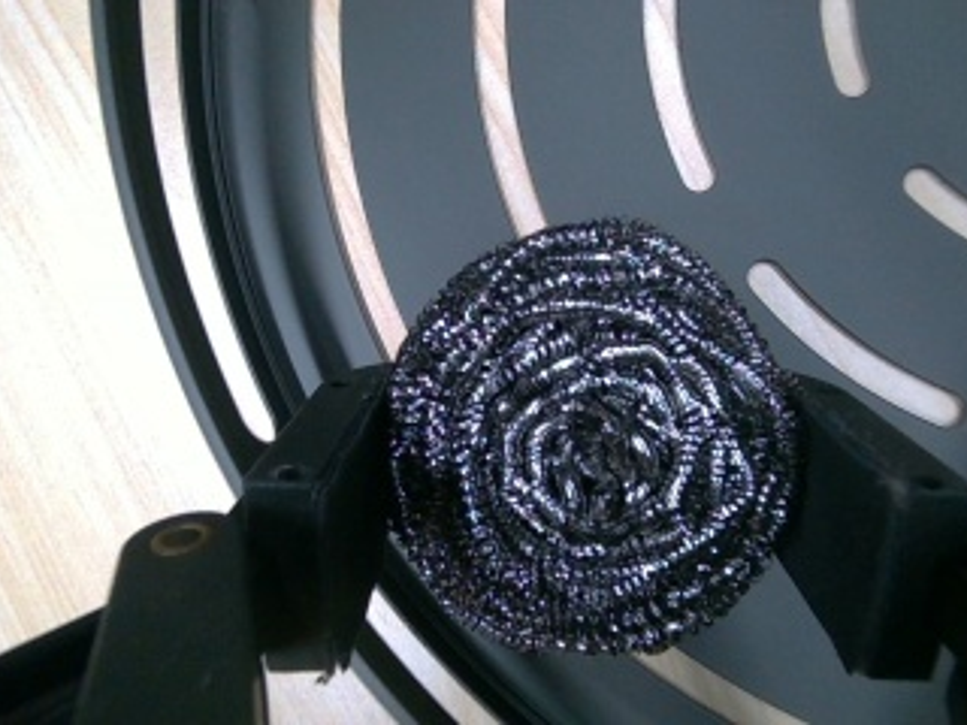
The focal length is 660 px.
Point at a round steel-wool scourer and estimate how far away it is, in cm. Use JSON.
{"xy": [593, 439], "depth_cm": 7.2}
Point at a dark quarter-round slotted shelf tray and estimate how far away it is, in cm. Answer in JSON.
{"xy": [929, 167], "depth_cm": 14.8}
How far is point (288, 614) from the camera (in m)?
0.064
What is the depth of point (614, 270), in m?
0.075
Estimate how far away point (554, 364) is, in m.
0.072
